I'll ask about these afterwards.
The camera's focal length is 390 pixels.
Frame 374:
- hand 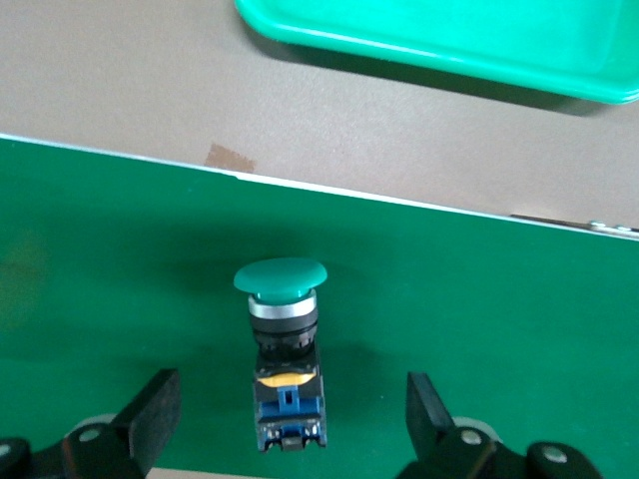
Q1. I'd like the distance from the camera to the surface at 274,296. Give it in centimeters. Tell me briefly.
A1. Around 14.8 cm.

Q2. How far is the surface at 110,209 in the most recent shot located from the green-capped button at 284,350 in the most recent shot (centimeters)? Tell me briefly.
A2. About 9.9 cm apart.

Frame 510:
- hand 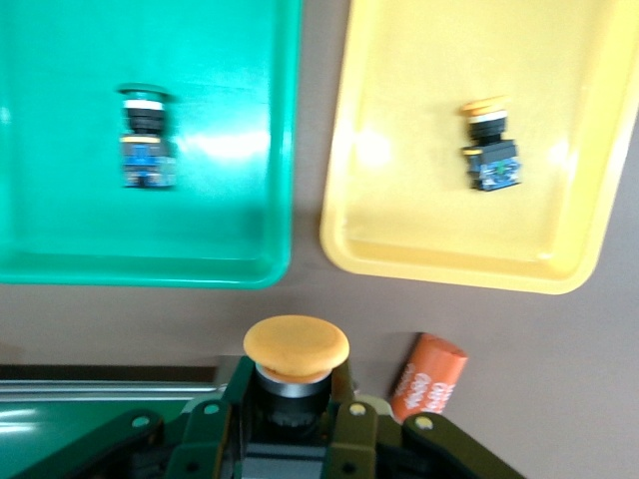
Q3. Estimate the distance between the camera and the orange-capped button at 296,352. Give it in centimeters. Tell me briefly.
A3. Estimated at 13.1 cm.

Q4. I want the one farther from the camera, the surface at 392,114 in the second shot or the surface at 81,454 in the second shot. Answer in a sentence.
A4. The surface at 392,114 in the second shot is further away.

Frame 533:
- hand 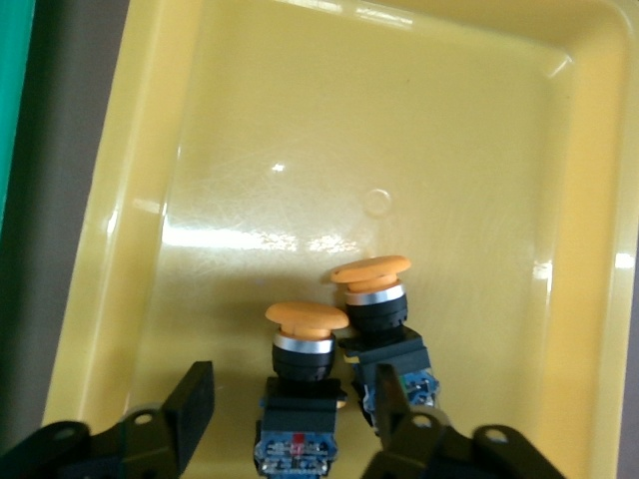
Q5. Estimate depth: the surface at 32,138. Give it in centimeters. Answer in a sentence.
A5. It's 18.3 cm away.

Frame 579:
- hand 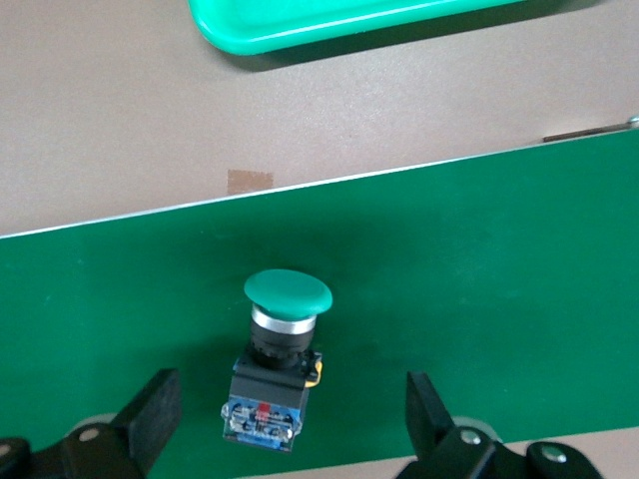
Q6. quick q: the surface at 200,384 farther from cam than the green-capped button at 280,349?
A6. yep

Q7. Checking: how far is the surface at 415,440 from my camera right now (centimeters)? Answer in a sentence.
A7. The depth is 13.2 cm.

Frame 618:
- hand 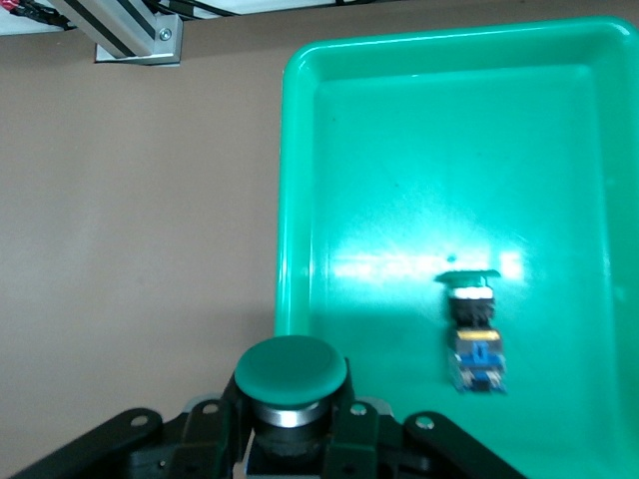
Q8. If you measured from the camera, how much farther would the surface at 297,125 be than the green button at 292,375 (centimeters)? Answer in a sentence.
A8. That's about 17.3 cm.

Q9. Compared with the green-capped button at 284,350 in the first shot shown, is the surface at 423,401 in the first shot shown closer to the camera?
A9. yep

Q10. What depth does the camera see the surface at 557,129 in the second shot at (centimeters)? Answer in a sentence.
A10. The camera is 36.5 cm from the surface at 557,129 in the second shot.

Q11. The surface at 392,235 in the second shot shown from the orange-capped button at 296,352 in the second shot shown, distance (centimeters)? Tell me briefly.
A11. Somewhere around 24.7 cm.

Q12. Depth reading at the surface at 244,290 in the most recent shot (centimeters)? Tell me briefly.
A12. About 30.7 cm.

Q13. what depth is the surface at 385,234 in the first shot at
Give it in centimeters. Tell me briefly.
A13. About 18.0 cm.

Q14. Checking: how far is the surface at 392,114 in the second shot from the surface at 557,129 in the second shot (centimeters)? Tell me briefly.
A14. About 16.3 cm.

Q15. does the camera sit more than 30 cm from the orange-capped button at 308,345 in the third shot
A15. nope

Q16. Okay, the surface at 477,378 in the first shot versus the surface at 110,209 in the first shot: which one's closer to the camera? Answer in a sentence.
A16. It looks like the surface at 110,209 in the first shot is nearer.

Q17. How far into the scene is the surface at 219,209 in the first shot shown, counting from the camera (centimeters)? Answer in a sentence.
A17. The camera is 17.2 cm from the surface at 219,209 in the first shot shown.

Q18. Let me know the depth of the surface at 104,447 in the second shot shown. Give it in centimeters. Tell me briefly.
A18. Maybe 9.9 cm.

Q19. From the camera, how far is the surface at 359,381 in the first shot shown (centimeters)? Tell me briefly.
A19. 19.0 cm or so.

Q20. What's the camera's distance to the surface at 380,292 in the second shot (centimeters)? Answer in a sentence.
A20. I'd estimate 37.1 cm.

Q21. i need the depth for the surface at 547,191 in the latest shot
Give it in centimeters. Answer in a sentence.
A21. I'd estimate 28.0 cm.

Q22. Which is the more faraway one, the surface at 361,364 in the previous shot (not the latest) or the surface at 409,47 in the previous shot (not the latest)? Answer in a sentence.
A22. The surface at 409,47 in the previous shot (not the latest) is further away.

